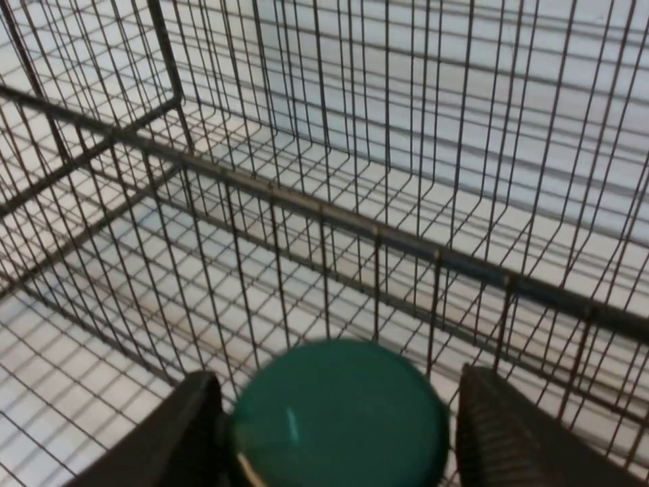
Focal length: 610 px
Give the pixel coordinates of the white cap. not found
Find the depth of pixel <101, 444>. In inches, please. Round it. 11
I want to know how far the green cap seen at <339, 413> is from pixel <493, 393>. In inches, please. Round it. 1
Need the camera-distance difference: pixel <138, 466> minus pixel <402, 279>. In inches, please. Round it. -10
